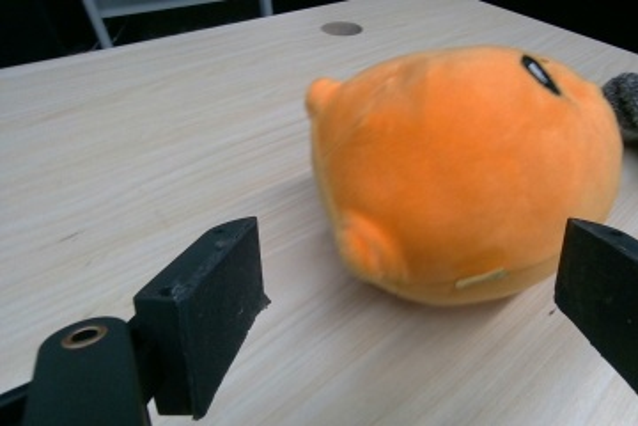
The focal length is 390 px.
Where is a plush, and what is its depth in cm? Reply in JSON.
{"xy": [465, 167], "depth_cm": 13.6}
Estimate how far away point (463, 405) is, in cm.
16.2
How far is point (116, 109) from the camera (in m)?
0.309
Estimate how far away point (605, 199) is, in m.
0.158
